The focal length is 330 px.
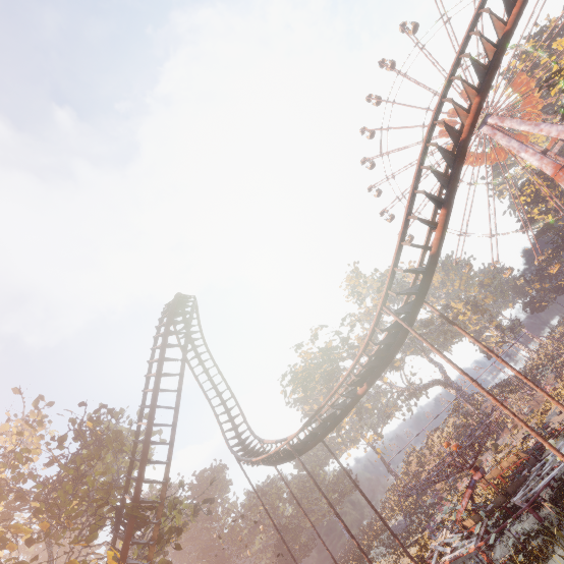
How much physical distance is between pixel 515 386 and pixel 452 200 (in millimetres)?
50964

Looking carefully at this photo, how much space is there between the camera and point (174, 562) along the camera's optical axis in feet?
237

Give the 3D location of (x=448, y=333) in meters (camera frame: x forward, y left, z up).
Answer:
(72.14, -35.38, -10.99)

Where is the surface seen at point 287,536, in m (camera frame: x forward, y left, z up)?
(52.49, -0.69, -40.40)

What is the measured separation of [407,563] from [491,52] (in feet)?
109

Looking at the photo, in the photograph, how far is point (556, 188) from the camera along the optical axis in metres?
53.2

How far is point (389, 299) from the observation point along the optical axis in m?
65.8

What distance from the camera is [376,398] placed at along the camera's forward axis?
77.9m

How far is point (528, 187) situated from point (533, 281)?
26.6 m

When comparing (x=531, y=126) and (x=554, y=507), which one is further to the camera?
(x=531, y=126)

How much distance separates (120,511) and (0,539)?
16.4 feet

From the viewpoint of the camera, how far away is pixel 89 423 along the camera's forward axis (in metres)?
19.2

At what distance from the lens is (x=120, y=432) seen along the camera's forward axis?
20459 mm

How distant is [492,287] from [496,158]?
3901 cm

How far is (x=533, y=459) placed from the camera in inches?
790

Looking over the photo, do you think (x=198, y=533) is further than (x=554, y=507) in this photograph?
Yes

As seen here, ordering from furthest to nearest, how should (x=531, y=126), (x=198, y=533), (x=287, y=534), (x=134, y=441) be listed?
(x=198, y=533)
(x=287, y=534)
(x=531, y=126)
(x=134, y=441)

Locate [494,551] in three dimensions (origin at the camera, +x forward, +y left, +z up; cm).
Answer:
(1821, -1122, -1434)

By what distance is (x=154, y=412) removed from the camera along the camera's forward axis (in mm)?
17550

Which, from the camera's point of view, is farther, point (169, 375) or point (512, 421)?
point (512, 421)

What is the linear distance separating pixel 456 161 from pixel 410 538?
1467 inches

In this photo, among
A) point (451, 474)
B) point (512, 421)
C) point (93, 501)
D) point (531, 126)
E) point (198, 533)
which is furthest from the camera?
point (198, 533)

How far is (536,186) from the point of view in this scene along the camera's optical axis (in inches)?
2066
